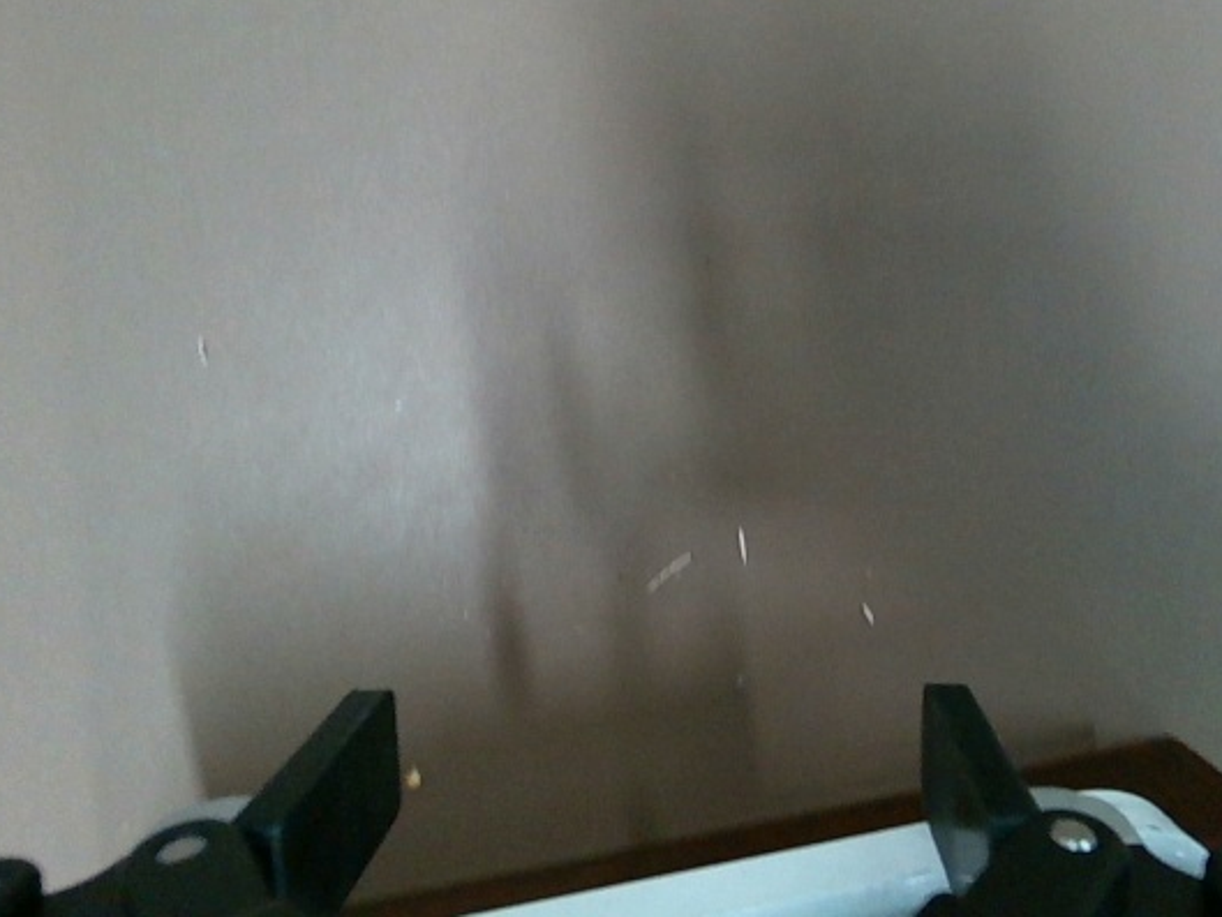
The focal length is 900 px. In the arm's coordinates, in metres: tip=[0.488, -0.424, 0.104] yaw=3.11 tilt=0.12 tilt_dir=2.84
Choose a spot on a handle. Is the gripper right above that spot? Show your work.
Handle: at (825, 876)
Spot straight below the gripper: (641, 532)
Error right in the image ~ 0.034 m
Error up in the image ~ -0.047 m
Image right, in the arm's axes = (cos(yaw), sin(yaw)) = (cos(3.11), sin(3.11)) = (-1.000, 0.032)
Image up, in the arm's axes = (-sin(yaw), cos(yaw)) = (-0.032, -1.000)
Move = error right * image right + error up * image up = 0.034 * (-1.000, 0.032) + (-0.047) * (-0.032, -1.000) = (-0.032, 0.048) m
Goal = tip + move = (0.488, -0.424) + (-0.032, 0.048) = (0.456, -0.376) m
Distance to move = sqrt((-0.032)**2 + 0.048**2) = 0.058 m
Lined up (within 0.02 m)? 0.058 >= 0.02, so no
